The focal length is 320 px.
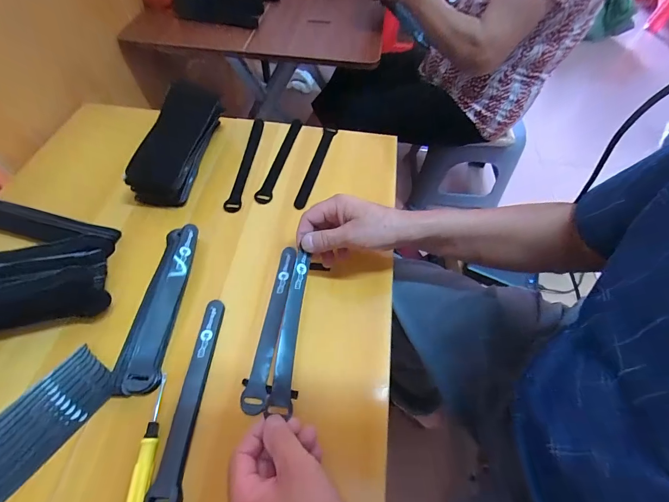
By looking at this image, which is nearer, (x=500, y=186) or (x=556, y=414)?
(x=556, y=414)

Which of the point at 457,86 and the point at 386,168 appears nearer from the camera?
the point at 386,168

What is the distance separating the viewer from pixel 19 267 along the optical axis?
0.356 m

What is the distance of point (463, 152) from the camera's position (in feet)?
2.851

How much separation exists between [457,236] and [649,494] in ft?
0.788

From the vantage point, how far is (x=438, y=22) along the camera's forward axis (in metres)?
0.642

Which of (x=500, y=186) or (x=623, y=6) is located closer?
(x=500, y=186)

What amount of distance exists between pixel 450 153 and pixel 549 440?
71.7cm

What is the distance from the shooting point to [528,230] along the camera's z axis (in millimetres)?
371

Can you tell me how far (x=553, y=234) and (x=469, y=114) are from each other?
0.479 m

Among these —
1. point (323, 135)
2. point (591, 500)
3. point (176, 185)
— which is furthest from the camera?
point (323, 135)

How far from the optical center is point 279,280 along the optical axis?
0.411 m

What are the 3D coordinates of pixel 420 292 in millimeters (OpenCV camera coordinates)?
(120, 57, 451)

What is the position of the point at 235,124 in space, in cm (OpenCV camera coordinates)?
(-18.2, -23.3, 58.0)

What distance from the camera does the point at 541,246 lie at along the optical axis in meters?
0.378

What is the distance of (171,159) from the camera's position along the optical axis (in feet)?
1.511

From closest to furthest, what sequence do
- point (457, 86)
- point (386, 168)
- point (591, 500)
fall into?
point (591, 500) → point (386, 168) → point (457, 86)

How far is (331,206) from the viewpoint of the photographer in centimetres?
37.0

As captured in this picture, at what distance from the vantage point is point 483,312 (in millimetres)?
451

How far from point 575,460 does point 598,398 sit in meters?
0.055

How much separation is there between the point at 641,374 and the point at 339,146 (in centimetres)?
48.1

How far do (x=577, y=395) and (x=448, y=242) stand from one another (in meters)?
0.182

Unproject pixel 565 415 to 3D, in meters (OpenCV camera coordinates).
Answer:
(0.212, 0.150, 0.300)
